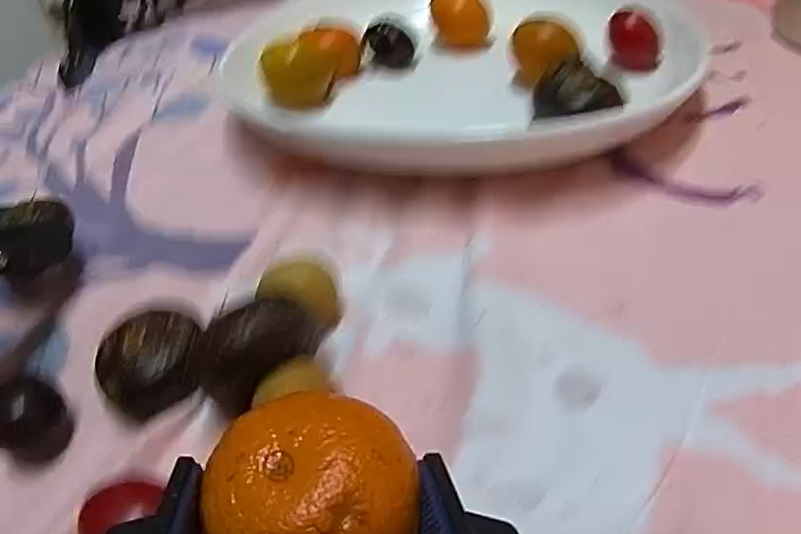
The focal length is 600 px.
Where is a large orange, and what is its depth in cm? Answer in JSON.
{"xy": [308, 503], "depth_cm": 10.5}
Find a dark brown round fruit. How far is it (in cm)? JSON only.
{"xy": [147, 359], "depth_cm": 17.9}
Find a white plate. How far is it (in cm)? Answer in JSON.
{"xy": [453, 115], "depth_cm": 26.1}
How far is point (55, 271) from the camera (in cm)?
26.0
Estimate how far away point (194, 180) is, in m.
0.282
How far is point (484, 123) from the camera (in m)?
0.250
